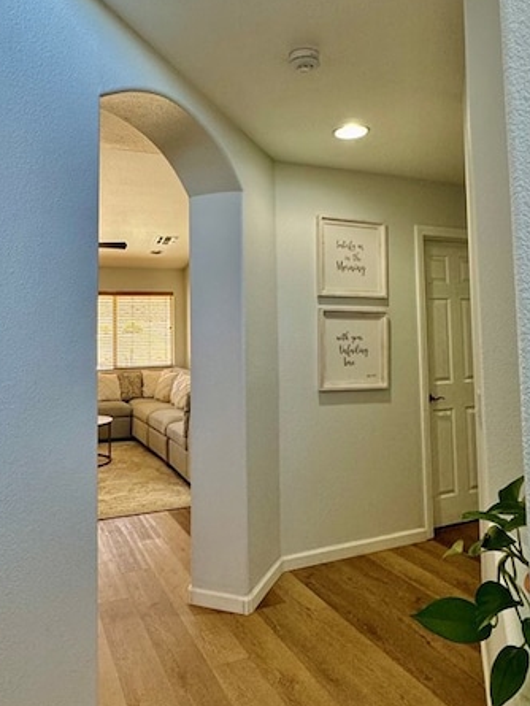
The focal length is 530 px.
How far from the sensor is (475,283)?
4.82 ft

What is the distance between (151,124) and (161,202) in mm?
2600

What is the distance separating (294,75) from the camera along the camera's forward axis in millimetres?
1929

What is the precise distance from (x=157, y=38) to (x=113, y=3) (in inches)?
8.8

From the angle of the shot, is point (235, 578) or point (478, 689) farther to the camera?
point (235, 578)

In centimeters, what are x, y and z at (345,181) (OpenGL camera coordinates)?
(48, 106, -315)

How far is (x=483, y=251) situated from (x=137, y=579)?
2.51 metres

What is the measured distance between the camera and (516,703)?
40.7 inches

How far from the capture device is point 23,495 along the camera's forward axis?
1.23m

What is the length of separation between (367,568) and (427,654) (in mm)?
812

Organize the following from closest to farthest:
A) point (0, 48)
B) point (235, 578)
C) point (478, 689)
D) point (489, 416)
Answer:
1. point (0, 48)
2. point (489, 416)
3. point (478, 689)
4. point (235, 578)

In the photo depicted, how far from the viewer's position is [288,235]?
2971 mm

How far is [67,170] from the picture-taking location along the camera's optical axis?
1.34 meters

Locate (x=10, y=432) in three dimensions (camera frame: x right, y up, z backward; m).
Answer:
(-0.56, -0.16, -1.18)

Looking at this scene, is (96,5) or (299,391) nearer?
(96,5)

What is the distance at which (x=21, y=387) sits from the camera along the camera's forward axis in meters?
1.21

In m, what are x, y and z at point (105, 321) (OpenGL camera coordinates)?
(-2.23, 0.50, -7.40)

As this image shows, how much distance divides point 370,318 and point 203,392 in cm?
120

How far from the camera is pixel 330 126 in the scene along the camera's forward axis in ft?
7.97

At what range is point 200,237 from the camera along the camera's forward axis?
2605 mm

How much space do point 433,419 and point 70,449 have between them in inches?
108

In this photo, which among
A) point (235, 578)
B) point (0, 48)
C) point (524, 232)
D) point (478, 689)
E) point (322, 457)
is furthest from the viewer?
point (322, 457)

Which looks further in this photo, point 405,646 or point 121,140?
point 121,140
